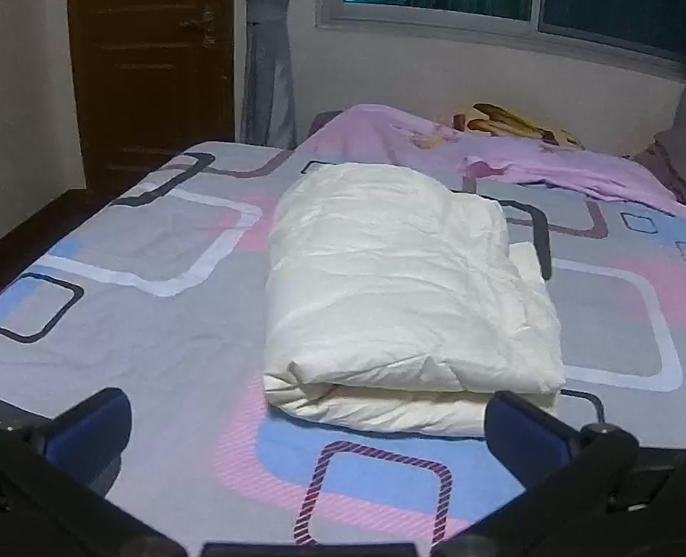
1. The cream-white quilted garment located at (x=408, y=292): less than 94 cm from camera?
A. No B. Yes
B
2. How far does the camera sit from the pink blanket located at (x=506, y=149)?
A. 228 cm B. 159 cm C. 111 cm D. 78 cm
C
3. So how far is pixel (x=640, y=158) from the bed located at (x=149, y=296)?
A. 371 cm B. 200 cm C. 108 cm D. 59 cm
B
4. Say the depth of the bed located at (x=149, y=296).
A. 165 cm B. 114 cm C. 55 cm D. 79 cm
C
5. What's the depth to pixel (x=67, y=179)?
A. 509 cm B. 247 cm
B
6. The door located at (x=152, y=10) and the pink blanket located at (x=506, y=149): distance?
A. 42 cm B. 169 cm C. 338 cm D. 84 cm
B
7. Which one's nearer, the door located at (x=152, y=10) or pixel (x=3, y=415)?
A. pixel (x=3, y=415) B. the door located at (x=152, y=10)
A
